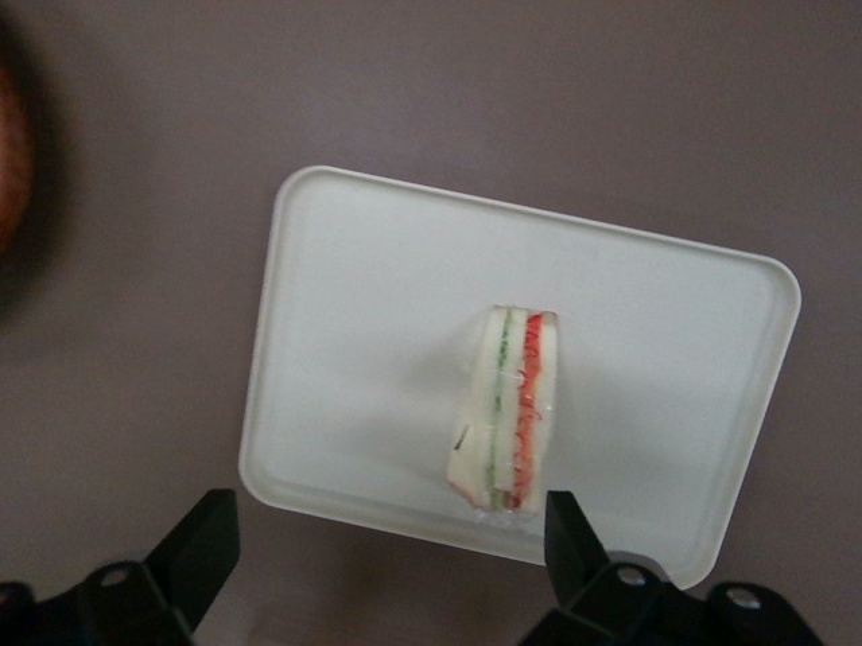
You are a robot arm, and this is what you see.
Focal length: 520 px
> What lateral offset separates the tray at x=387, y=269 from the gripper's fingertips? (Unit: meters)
left 0.021
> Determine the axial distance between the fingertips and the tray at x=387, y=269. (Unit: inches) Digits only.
9.2
